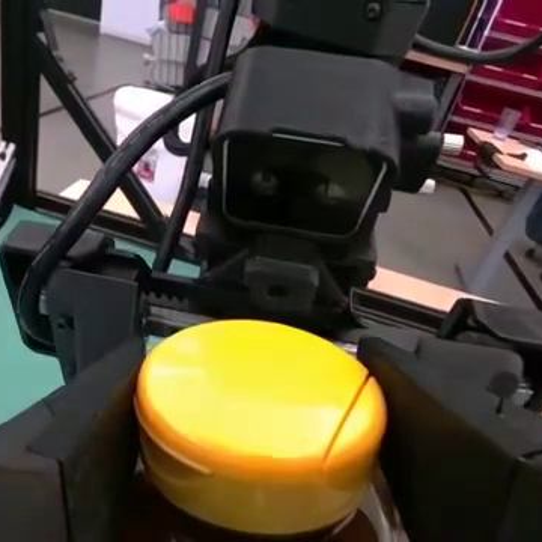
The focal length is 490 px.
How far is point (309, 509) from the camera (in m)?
0.08
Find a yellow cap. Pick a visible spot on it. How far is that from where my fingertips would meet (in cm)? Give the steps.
Where the fingertips would meet: pixel (249, 355), depth: about 10.9 cm
Yellow cap: pixel (262, 401), depth: about 8.6 cm
Forward = object depth - fingertip depth = 8.6 - 10.9 = -2.3 cm
Right of the fingertips: about 0.0 cm
Down from the fingertips: about 0.4 cm
Total distance = sqrt(forward^2 + right^2 + down^2) = sqrt((-2.3)^2 + 0.0^2 + 0.4^2) = 2.3 cm
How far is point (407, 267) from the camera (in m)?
2.57
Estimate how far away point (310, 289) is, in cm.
15.3
